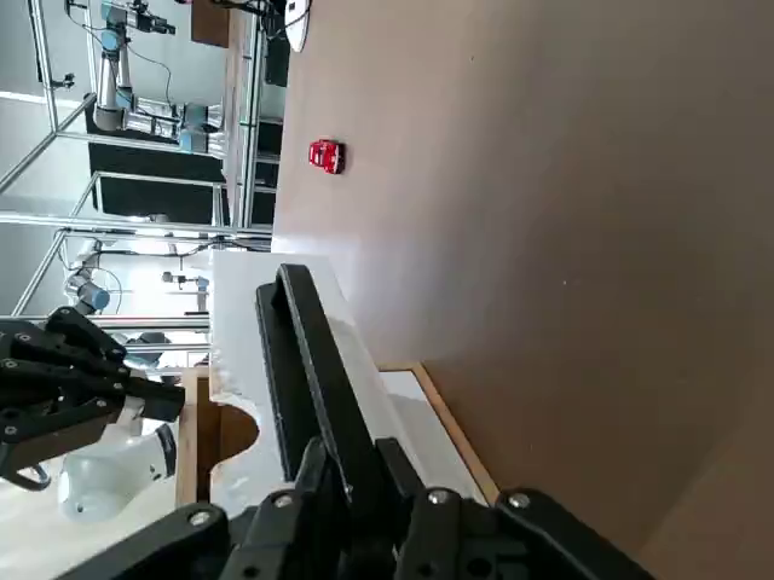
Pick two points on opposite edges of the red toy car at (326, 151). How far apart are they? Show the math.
Real span ~ 4.9 cm
Endpoints: (326, 139), (326, 172)
Apparent span = 172 - 139 = 33 px
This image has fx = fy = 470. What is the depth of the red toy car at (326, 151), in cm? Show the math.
Depth = focal length * real span / apparent span = 470 * 4.9 / 33 = 69.8 cm
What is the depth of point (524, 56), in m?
0.31
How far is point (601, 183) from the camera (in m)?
0.25
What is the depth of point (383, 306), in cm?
53.6
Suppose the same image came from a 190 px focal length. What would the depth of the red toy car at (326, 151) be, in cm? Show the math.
Depth = focal length * real span / apparent span = 190 * 4.9 / 33 = 28.2 cm
